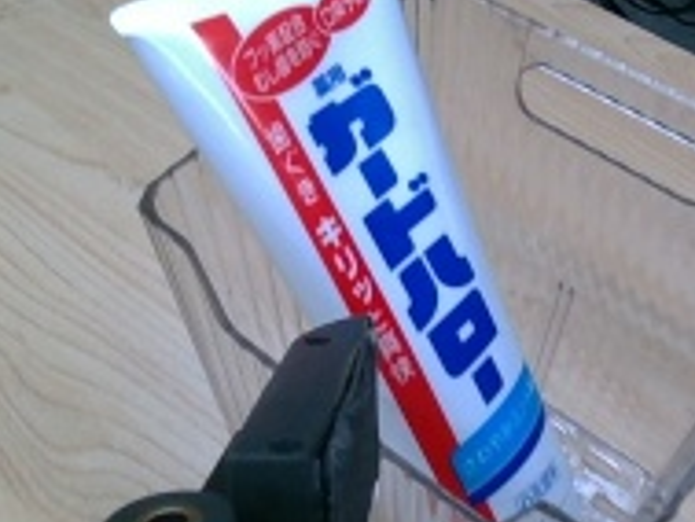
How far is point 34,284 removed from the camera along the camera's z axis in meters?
0.283

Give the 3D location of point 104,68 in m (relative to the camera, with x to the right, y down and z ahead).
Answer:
(-0.100, -0.081, 0.365)

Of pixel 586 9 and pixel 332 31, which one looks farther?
pixel 586 9

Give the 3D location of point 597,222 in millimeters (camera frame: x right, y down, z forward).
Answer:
(62, -10, 194)

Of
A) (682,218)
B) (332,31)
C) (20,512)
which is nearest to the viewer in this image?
(332,31)

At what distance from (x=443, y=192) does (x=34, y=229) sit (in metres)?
0.193

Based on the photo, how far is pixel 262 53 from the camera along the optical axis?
136 mm

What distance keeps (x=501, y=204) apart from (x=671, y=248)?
48 mm

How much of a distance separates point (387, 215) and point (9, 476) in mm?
150

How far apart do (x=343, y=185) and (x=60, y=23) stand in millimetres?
288

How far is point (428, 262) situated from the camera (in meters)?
0.151

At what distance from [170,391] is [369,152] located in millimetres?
136

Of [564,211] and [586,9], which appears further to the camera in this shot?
[586,9]

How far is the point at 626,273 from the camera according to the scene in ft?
0.642

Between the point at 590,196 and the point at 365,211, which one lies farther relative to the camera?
the point at 590,196

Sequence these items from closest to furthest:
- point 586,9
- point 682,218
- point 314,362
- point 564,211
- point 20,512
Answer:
1. point 314,362
2. point 682,218
3. point 564,211
4. point 20,512
5. point 586,9

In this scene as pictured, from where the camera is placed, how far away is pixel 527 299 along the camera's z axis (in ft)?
0.743

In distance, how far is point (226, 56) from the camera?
13.5 cm

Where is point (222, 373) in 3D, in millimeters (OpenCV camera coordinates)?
(-26, 24, 177)

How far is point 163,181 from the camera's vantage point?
15.4 centimetres

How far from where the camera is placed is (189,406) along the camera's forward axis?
0.816ft

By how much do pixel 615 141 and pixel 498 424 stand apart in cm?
7.4

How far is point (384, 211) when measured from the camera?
0.482ft
